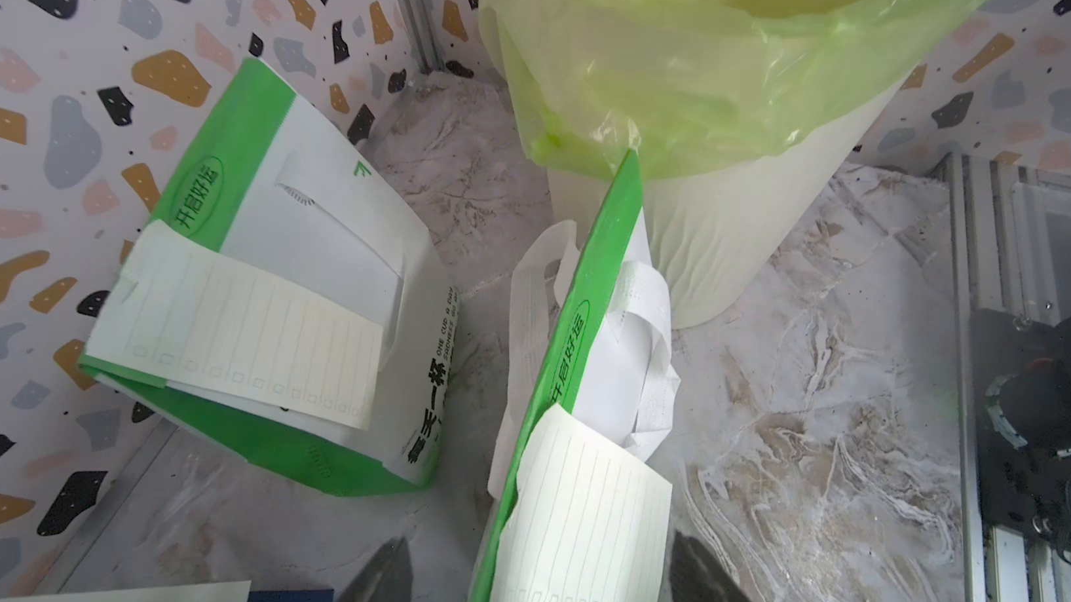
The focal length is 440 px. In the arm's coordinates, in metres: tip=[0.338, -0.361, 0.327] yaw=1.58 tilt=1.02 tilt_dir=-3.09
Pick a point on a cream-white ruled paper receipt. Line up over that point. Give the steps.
Cream-white ruled paper receipt: at (579, 522)
Spot straight below the gripper: (558, 575)
Offset right in the image ≈ 0.009 m
Offset up in the image ≈ 0.017 m
Image right, in the arm's axes = (cos(yaw), sin(yaw)) = (cos(1.58), sin(1.58)) = (-0.009, 1.000)
Image up, in the arm's axes = (-sin(yaw), cos(yaw)) = (-1.000, -0.009)
Move = offset right · image right + offset up · image up = 0.009 · (-0.009, 1.000) + 0.017 · (-1.000, -0.009) = (-0.017, 0.009) m
New position = tip + move = (0.338, -0.361) + (-0.017, 0.009) = (0.321, -0.352) m
Distance to move = √((-0.017)² + 0.009²) = 0.019 m
Lined up before moving (within 0.02 m)? 0.019 < 0.02, so yes
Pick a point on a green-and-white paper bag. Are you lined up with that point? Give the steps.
Green-and-white paper bag: at (570, 337)
Spot straight below the gripper: (558, 575)
Offset right in the image ≈ 0.008 m
Offset up in the image ≈ 0.073 m
Image right, in the arm's axes = (cos(yaw), sin(yaw)) = (cos(1.58), sin(1.58)) = (-0.009, 1.000)
Image up, in the arm's axes = (-sin(yaw), cos(yaw)) = (-1.000, -0.009)
Move = offset right · image right + offset up · image up = 0.008 · (-0.009, 1.000) + 0.073 · (-1.000, -0.009) = (-0.073, 0.007) m
New position = tip + move = (0.338, -0.361) + (-0.073, 0.007) = (0.265, -0.354) m
Distance to move = √((-0.073)² + 0.007²) = 0.073 m
Lined up (within 0.02 m)? 0.073 ≥ 0.02, so no
